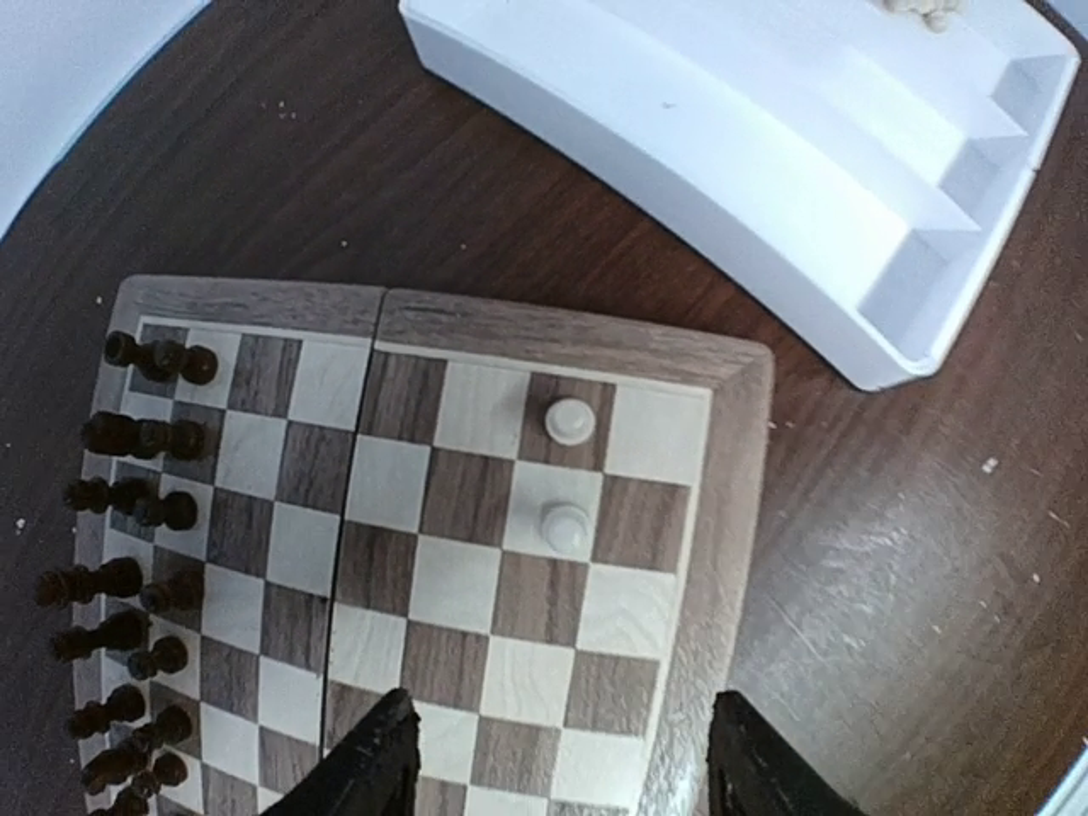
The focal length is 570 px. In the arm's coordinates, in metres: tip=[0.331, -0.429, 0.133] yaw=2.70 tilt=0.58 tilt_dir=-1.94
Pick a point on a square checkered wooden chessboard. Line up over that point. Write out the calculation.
Square checkered wooden chessboard: pixel (531, 653)
Where the gripper would land: (578, 625)
Error right in the picture: about -0.016 m
Error up in the picture: about -0.011 m
Picture right, in the arm's axes = (cos(yaw), sin(yaw)) = (cos(2.70), sin(2.70)) = (-0.904, 0.427)
Picture up, in the arm's axes = (-sin(yaw), cos(yaw)) = (-0.427, -0.904)
Move = error right * picture right + error up * picture up = -0.016 * (-0.904, 0.427) + (-0.011) * (-0.427, -0.904) = (0.019, 0.003) m
Goal = tip + move = (0.331, -0.429) + (0.019, 0.003) = (0.350, -0.426) m
Distance to move = sqrt(0.019^2 + 0.003^2) = 0.019 m
Lined up to begin with (within 0.02 m)? 0.019 < 0.02, so yes
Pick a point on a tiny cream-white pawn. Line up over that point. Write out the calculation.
Tiny cream-white pawn: pixel (568, 420)
Where the gripper would land: (578, 625)
Error right in the picture: about -0.003 m
Error up in the picture: about 0.068 m
Picture right, in the arm's axes = (cos(yaw), sin(yaw)) = (cos(2.70), sin(2.70)) = (-0.904, 0.427)
Picture up, in the arm's axes = (-sin(yaw), cos(yaw)) = (-0.427, -0.904)
Move = error right * picture right + error up * picture up = -0.003 * (-0.904, 0.427) + 0.068 * (-0.427, -0.904) = (-0.026, -0.063) m
Goal = tip + move = (0.331, -0.429) + (-0.026, -0.063) = (0.305, -0.492) m
Distance to move = sqrt((-0.026)^2 + (-0.063)^2) = 0.068 m
Lined up to begin with (within 0.02 m)? 0.068 >= 0.02, so no
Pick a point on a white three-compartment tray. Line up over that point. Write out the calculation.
White three-compartment tray: pixel (840, 152)
Where the gripper would land: (578, 625)
Error right in the picture: about 0.118 m
Error up in the picture: about 0.194 m
Picture right, in the arm's axes = (cos(yaw), sin(yaw)) = (cos(2.70), sin(2.70)) = (-0.904, 0.427)
Picture up, in the arm's axes = (-sin(yaw), cos(yaw)) = (-0.427, -0.904)
Move = error right * picture right + error up * picture up = 0.118 * (-0.904, 0.427) + 0.194 * (-0.427, -0.904) = (-0.190, -0.125) m
Goal = tip + move = (0.331, -0.429) + (-0.190, -0.125) = (0.141, -0.554) m
Distance to move = sqrt((-0.190)^2 + (-0.125)^2) = 0.227 m
Lined up to begin with (within 0.02 m)? 0.227 >= 0.02, so no
